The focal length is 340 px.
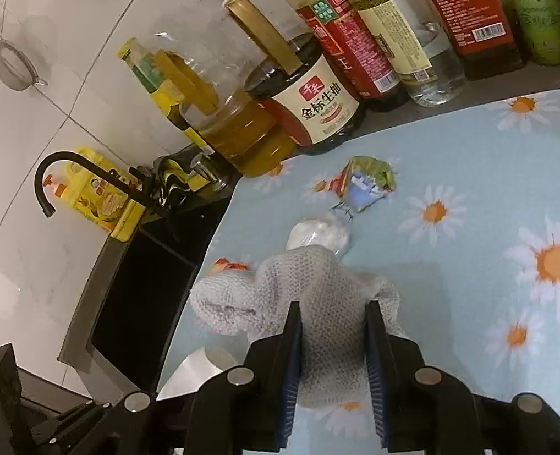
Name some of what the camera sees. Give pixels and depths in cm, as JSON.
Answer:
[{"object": "grey crumpled cloth", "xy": [313, 306], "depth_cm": 11.2}]

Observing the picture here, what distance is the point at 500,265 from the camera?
181 mm

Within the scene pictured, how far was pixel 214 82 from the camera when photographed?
38.2 cm

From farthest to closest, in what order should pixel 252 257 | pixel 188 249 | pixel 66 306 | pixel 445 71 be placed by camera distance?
1. pixel 66 306
2. pixel 188 249
3. pixel 252 257
4. pixel 445 71

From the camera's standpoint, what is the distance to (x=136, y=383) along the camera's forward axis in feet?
1.38

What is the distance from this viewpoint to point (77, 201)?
692 mm

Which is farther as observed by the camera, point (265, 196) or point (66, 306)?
point (66, 306)

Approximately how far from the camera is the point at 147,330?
1.587ft

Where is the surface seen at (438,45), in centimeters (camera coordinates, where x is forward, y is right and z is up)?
(25.5, 14.1, 17.2)

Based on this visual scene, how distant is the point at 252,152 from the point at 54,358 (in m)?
0.71

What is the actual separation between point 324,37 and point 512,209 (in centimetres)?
23.9

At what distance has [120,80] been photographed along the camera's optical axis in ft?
1.82

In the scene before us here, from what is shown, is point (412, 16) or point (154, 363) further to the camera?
point (154, 363)

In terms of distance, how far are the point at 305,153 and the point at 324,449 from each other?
32.8 centimetres

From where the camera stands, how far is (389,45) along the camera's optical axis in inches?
10.35

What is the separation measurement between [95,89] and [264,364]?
0.73 m

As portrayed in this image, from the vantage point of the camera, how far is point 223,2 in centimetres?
26.9

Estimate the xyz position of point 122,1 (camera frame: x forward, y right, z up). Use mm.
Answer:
(389, -255, 338)
